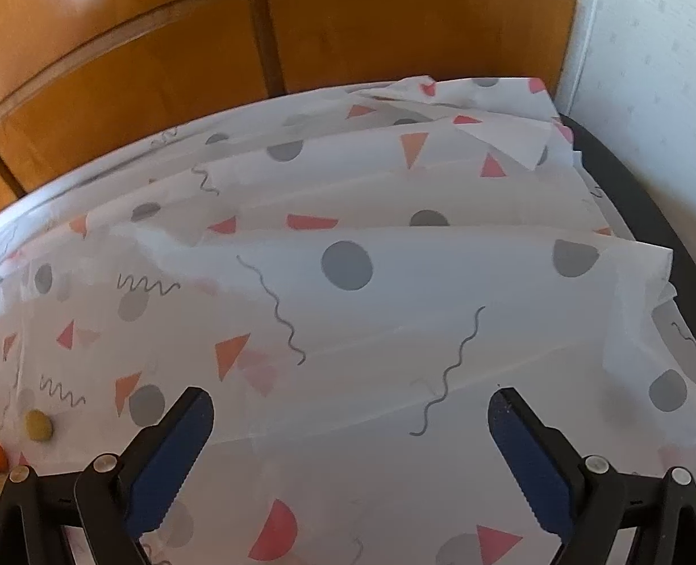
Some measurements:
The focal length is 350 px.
(1) Judging from the image, how far is the spot at (292, 46) from the spot at (512, 439) in cm? Reply in plain English.
Solution: A string stretched from the spot at (292, 46) to the spot at (512, 439) would measure 36.7 cm.
(2) Which is closer: the spot at (201, 413), the spot at (490, 515)? Reply in plain English.
Solution: Between the spot at (490, 515) and the spot at (201, 413), the nearer to the camera turns out to be the spot at (201, 413).
(3) Estimate the true distance between the spot at (622, 240) and the spot at (542, 67). [cm] Reply in plain English.
Solution: The spot at (622, 240) and the spot at (542, 67) are 33.3 cm apart.
(4) At what distance from the camera does the spot at (542, 67) appear in cm? Reply in plain English.
Solution: Seen from the camera, the spot at (542, 67) lies at a depth of 34.7 cm.
